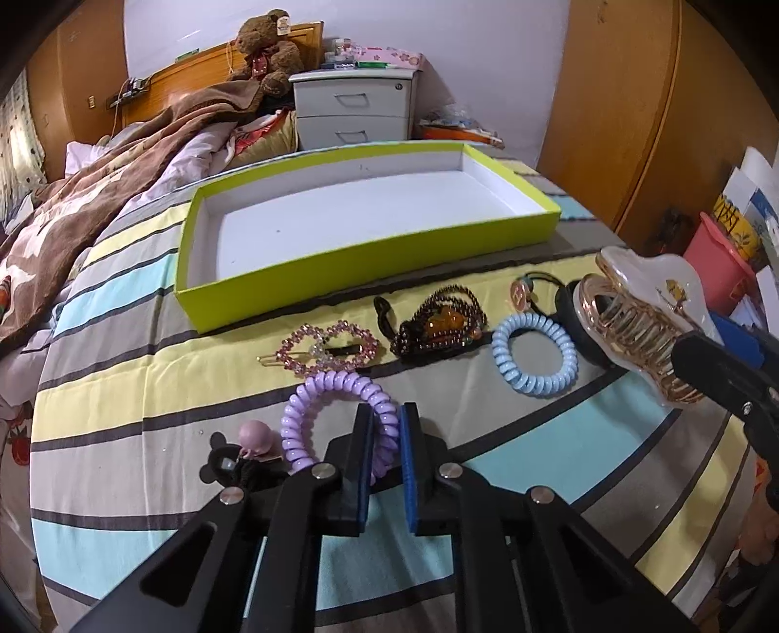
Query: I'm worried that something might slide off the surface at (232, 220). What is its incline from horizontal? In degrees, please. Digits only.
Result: 1
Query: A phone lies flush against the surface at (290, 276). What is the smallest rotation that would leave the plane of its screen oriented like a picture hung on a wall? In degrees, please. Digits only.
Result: 3
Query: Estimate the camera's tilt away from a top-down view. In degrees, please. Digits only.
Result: 40
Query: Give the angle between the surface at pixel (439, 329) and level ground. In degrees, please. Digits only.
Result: 7
